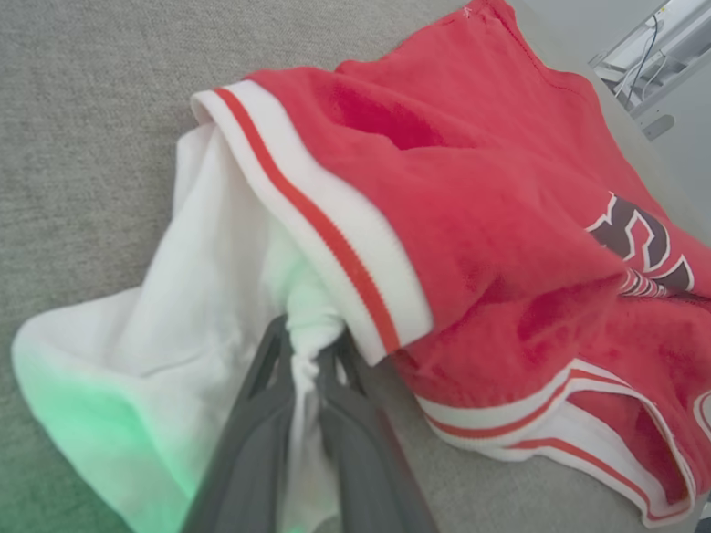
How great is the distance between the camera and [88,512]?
0.09 meters

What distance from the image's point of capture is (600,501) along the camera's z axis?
0.20 meters

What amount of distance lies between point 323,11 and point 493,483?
8.77 inches

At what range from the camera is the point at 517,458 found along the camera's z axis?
17.6 cm

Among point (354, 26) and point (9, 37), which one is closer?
point (9, 37)

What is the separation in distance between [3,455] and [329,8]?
22.8 cm

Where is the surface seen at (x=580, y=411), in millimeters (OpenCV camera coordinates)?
(95, 62, 200)

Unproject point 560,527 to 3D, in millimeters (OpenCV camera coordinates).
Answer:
(78, 100, 178)

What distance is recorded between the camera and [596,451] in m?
0.20

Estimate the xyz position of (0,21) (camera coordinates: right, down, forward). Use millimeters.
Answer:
(-104, -72, 117)

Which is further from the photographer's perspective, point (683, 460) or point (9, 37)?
point (683, 460)

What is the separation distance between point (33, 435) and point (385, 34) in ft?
0.80

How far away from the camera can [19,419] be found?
0.287 ft

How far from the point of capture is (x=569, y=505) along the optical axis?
186 mm

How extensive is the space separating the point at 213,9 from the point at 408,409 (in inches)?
6.74

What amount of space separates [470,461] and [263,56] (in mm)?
176

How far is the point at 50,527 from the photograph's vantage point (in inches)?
3.32

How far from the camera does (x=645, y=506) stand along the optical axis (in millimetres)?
210

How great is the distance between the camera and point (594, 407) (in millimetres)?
206
